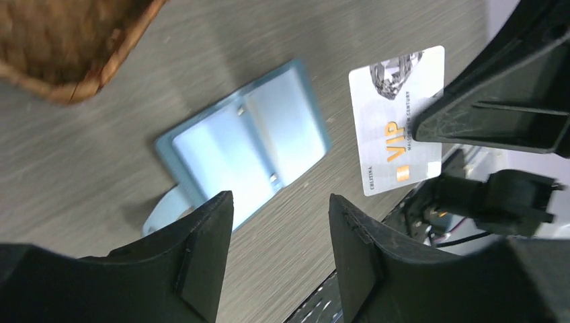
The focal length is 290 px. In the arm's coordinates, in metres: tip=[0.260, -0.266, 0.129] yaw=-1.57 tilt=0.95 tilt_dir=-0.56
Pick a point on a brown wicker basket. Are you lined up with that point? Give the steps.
Brown wicker basket: pixel (70, 38)
Going straight down, the gripper lands at: (202, 173)
Gap right in the image ≈ -0.080 m
Gap up in the image ≈ 0.091 m
Image right, in the arm's axes = (cos(yaw), sin(yaw)) = (cos(-1.57), sin(-1.57)) = (0.001, -1.000)
Image up, in the arm's axes = (-sin(yaw), cos(yaw)) = (1.000, 0.001)
Move = gap right · image right + gap up · image up = -0.080 · (0.001, -1.000) + 0.091 · (1.000, 0.001) = (0.091, 0.080) m
New position = tip + move = (0.260, -0.266) + (0.091, 0.080) = (0.351, -0.186) m
Distance to move = √(0.091² + 0.080²) = 0.121 m
Lined up (within 0.02 m)? 0.121 ≥ 0.02, so no
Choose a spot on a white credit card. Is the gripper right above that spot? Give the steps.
White credit card: pixel (396, 85)
Going straight down, the gripper lands at: (202, 173)
Gap right in the image ≈ 0.066 m
Gap up in the image ≈ 0.059 m
Image right, in the arm's axes = (cos(yaw), sin(yaw)) = (cos(-1.57), sin(-1.57)) = (0.001, -1.000)
Image up, in the arm's axes = (-sin(yaw), cos(yaw)) = (1.000, 0.001)
Move = gap right · image right + gap up · image up = 0.066 · (0.001, -1.000) + 0.059 · (1.000, 0.001) = (0.059, -0.066) m
New position = tip + move = (0.260, -0.266) + (0.059, -0.066) = (0.319, -0.332) m
Distance to move = √(0.059² + (-0.066)²) = 0.089 m
Lined up (within 0.02 m)? 0.089 ≥ 0.02, so no
